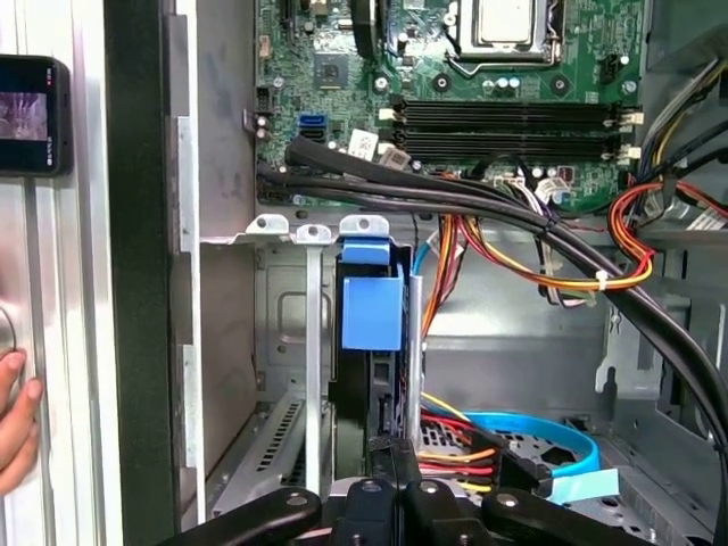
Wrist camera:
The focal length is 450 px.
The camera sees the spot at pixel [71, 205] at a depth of 0.323 meters.
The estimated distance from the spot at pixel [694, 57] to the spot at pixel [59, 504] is 0.539 meters.
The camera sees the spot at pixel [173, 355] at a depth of 0.151 meters.
